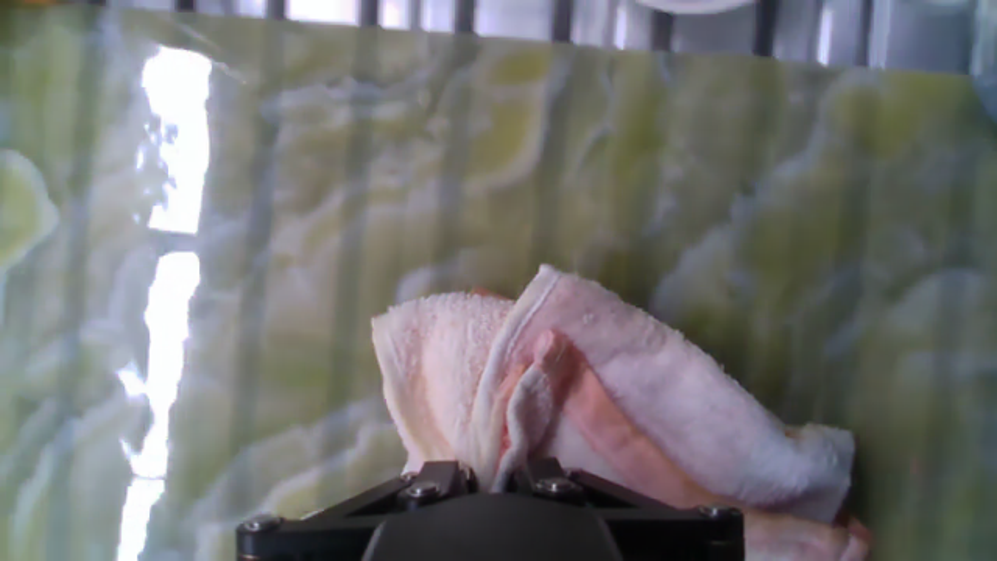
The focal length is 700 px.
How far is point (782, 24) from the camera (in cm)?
28.0
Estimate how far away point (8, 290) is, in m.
0.311
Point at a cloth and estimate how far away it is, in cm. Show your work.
Pixel: (521, 357)
Edge pixels: (374, 340), (849, 464)
Apparent span = sqrt((849 - 374)**2 + (464 - 340)**2) = 491 px
Actual span ~ 14.9 cm
Depth = focal length * actual span / apparent span = 700 * 14.9 / 491 = 21.2 cm
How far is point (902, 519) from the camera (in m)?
0.283
